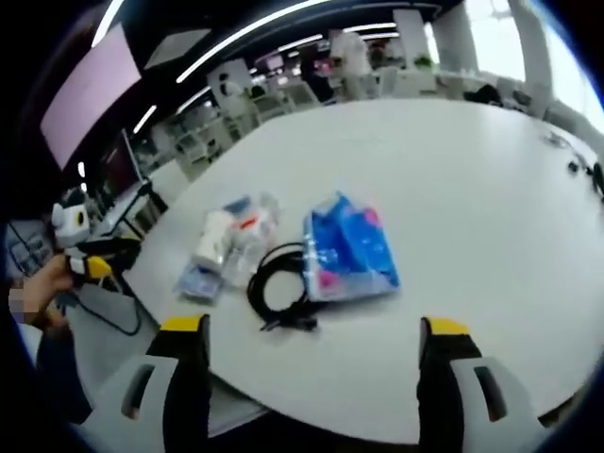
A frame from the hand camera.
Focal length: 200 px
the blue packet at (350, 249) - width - 10.8 centimeters
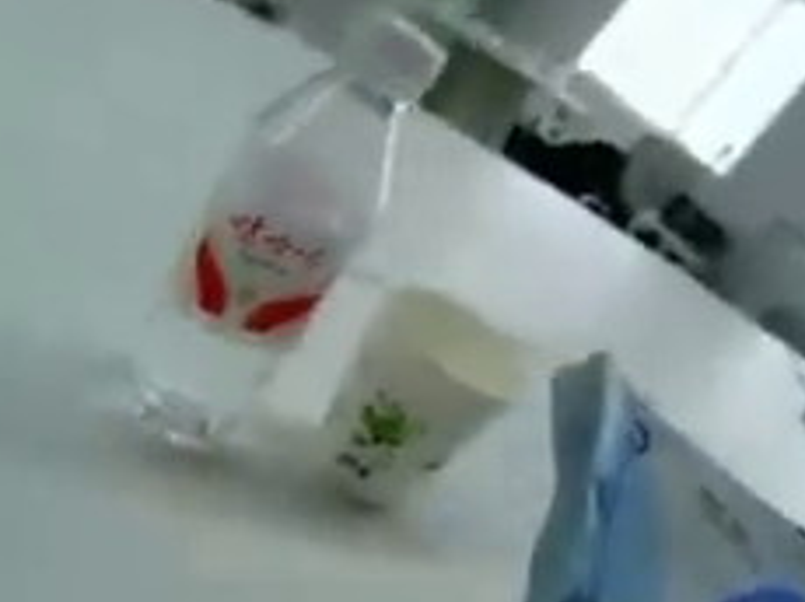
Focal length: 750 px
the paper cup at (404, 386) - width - 5.6 centimeters
